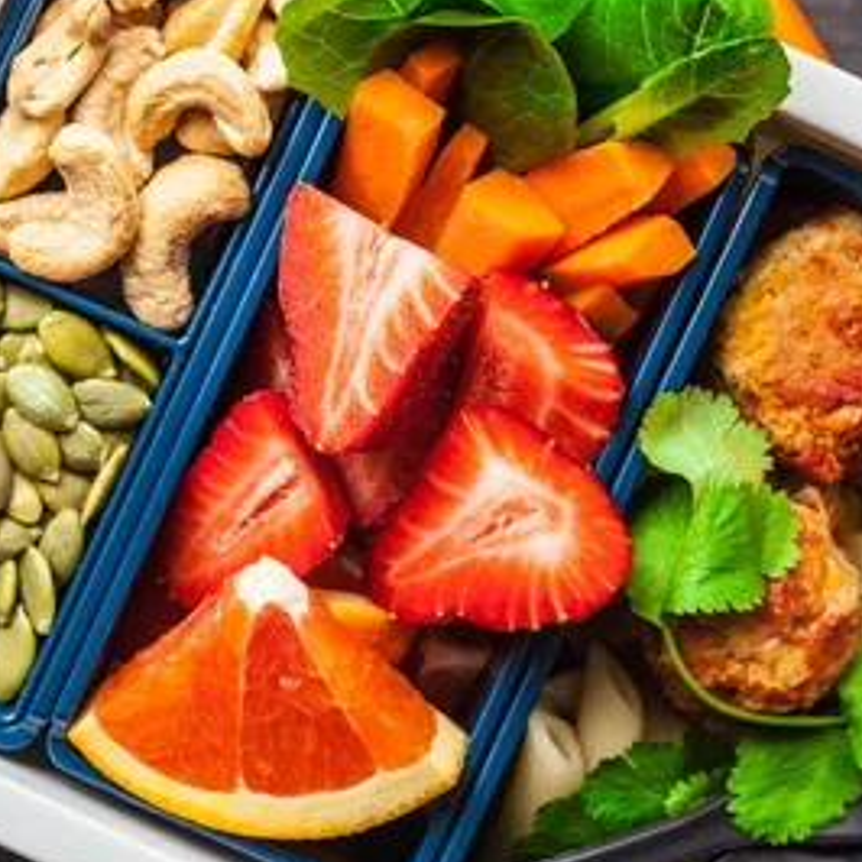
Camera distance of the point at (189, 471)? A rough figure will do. The point at (189, 471) sits about 396 millimeters away.
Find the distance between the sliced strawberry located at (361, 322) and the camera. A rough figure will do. I'd say 381 millimeters.
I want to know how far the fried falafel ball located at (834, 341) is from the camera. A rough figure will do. Around 393 millimeters.
